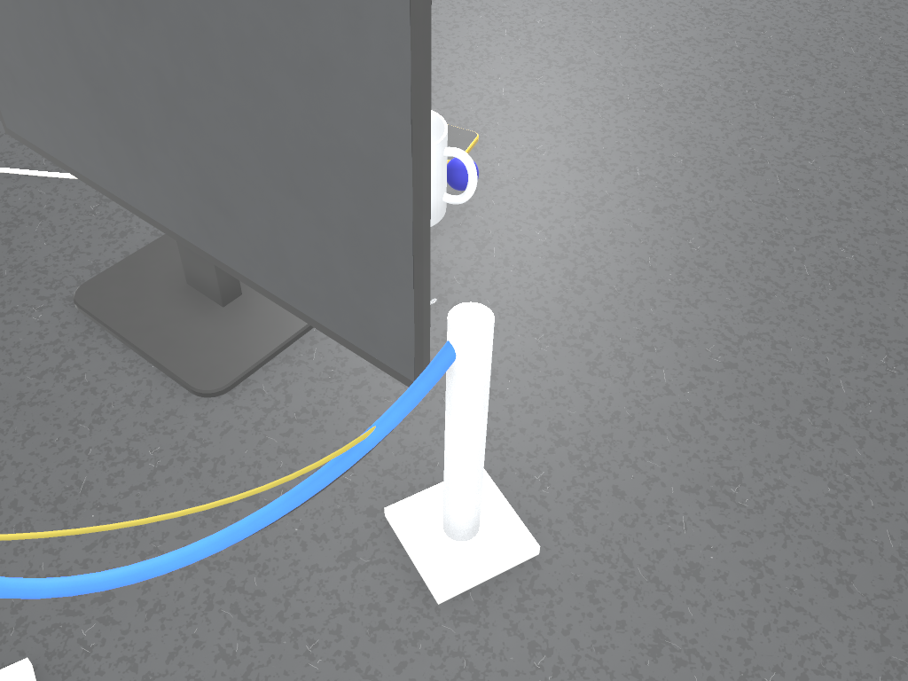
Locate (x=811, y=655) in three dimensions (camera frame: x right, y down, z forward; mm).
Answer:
(265, 233, 684)

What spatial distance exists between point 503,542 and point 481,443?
11.9cm

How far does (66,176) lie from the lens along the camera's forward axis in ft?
3.535

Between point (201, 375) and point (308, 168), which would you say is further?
point (201, 375)

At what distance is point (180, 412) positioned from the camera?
2.740 ft

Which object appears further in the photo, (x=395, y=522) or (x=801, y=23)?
(x=801, y=23)

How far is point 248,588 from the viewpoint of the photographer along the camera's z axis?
713 mm

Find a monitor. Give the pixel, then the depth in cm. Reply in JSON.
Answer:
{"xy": [241, 170], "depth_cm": 73.3}

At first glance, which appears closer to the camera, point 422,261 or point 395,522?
point 422,261

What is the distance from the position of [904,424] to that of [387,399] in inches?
18.61

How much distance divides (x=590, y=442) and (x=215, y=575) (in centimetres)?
33.6

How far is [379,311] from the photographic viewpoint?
71.9cm

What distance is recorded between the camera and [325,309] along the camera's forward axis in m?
0.770

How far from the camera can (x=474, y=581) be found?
0.710 m

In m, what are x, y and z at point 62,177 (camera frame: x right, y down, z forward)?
(-0.457, -0.190, 1.080)

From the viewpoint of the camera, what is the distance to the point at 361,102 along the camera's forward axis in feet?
1.946

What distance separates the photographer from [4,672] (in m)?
0.647

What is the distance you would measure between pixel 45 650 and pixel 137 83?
44.7 cm
